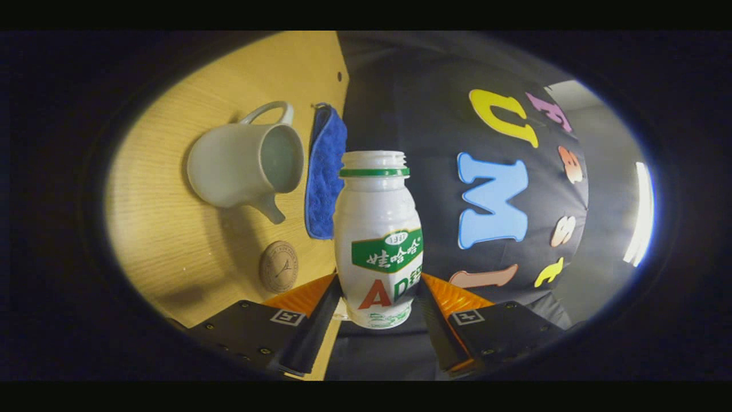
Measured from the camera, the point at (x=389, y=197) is 96 millimeters away.
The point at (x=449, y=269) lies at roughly 507 millimeters from the camera.
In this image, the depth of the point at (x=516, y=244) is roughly 471 millimeters.
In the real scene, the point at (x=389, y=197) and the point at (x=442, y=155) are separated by 515 millimeters, point to point.
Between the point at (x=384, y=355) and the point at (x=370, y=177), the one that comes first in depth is the point at (x=370, y=177).
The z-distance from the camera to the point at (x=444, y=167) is 502 millimeters.
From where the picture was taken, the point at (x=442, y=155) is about 502 millimeters away.
